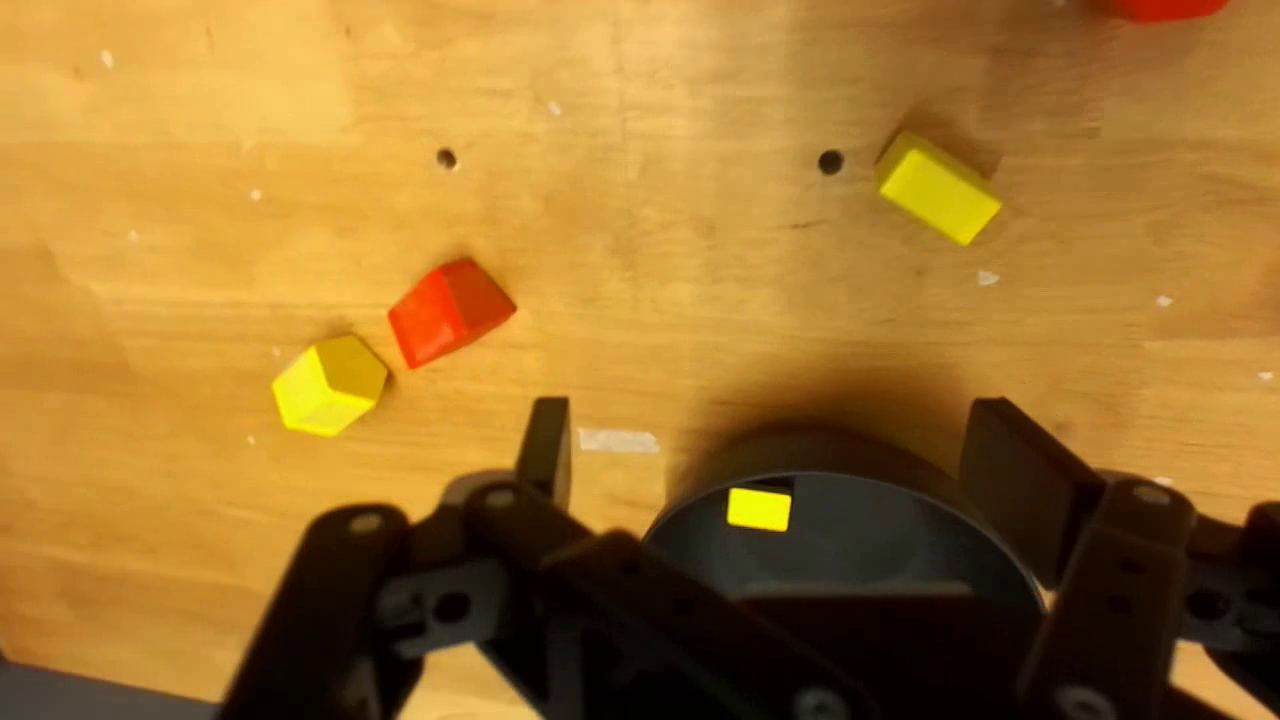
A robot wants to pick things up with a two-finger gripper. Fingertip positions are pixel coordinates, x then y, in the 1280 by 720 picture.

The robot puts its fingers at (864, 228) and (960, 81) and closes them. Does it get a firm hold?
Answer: Yes

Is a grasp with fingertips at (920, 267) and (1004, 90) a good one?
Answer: Yes

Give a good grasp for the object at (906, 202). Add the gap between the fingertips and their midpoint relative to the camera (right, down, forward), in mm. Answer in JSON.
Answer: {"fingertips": [[895, 220], [970, 120]], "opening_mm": 41, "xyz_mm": [103, -68, 262]}

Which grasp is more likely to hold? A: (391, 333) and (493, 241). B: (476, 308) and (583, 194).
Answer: A

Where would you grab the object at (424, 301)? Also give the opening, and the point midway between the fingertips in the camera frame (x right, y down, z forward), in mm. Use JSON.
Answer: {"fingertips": [[407, 259], [499, 350]], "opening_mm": 58, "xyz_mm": [-87, -27, 339]}

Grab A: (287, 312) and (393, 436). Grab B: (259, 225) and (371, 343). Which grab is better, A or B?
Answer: A

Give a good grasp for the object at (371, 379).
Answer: [[295, 328], [388, 421]]

